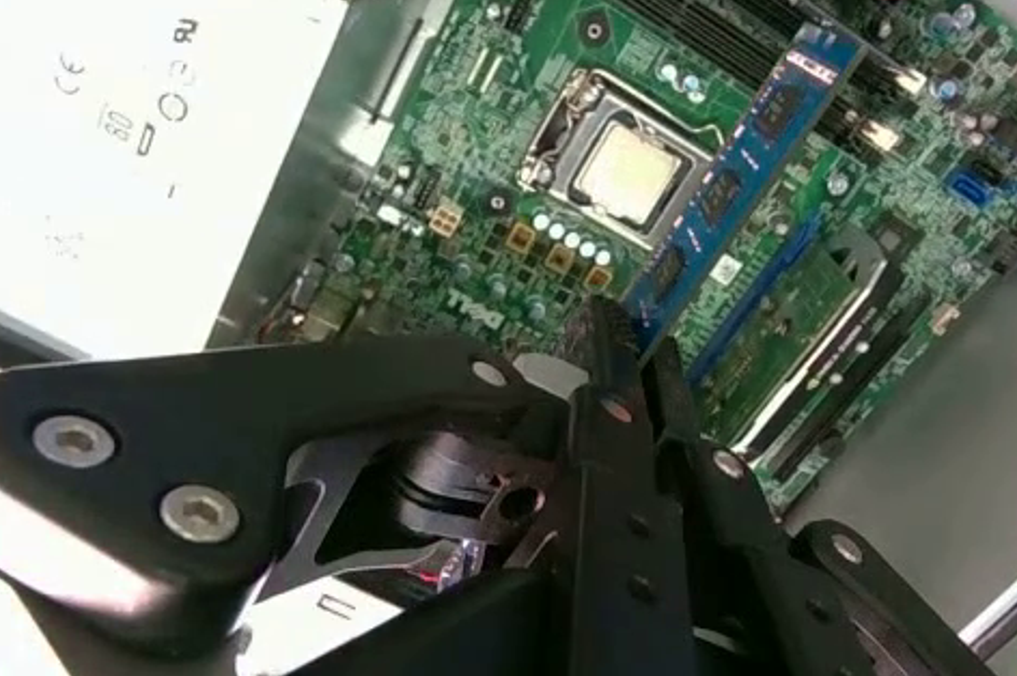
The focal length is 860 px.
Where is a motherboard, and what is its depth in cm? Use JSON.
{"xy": [664, 115], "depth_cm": 32.7}
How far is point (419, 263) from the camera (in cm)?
36.3
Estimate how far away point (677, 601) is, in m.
0.09
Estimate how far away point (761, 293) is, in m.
0.35
